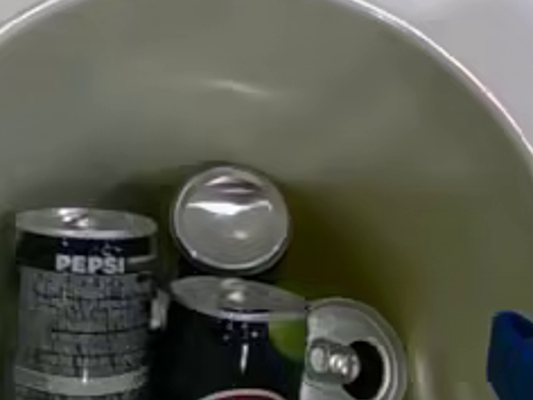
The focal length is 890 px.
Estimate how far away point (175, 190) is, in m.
0.378
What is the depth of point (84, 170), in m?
0.355
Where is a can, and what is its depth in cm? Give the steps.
Location: (231, 218)
Edge pixels: (169, 215), (289, 226)
Apparent size = √((289 − 169)² + (226 − 215)²) = 121 px
Actual size ≈ 4.8 cm
Depth = focal length × actual size ÷ apparent size = 890 × 4.8 ÷ 121 = 35.3 cm
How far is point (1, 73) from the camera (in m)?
0.283
